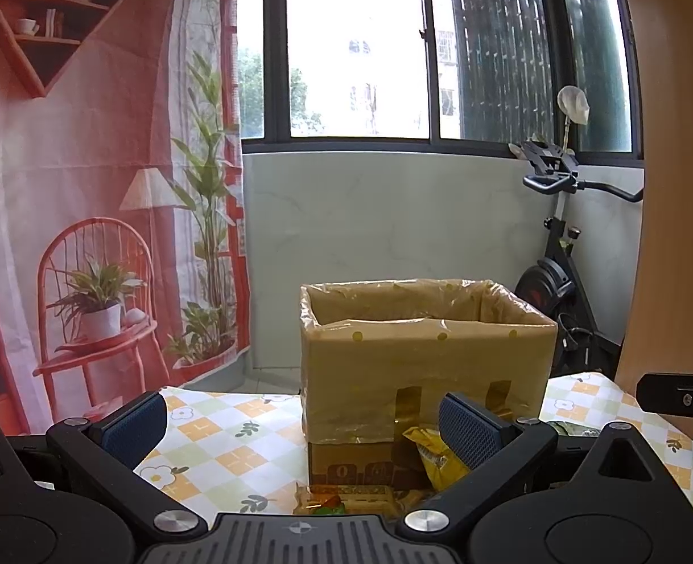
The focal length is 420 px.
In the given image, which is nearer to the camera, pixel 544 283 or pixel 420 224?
pixel 544 283

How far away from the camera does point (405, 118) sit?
1.761 m

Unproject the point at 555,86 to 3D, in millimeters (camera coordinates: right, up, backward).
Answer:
(1019, 921, -1700)

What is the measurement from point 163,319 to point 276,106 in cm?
105.8

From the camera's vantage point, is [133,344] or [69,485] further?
[133,344]

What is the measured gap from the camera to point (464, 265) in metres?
1.807

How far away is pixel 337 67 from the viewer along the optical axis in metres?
1.695

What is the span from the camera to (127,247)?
103.7cm

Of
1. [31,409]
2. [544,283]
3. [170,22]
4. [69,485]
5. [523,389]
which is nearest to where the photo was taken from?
[69,485]

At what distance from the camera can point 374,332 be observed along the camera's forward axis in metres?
0.402

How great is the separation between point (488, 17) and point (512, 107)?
452 millimetres

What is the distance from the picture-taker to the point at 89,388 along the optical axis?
0.932 metres

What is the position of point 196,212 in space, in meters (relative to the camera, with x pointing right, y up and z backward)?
(-0.476, 0.223, -1.283)

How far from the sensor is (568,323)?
3.946 feet

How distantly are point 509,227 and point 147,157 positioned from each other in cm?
145.2

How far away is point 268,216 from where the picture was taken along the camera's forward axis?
1.725 metres

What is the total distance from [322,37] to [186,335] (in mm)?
1372

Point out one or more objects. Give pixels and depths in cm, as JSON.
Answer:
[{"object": "printed pink backdrop", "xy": [52, 195], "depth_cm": 79.8}, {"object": "yellow bag", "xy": [432, 455], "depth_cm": 37.0}, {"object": "orange packet", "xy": [345, 497], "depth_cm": 41.1}]
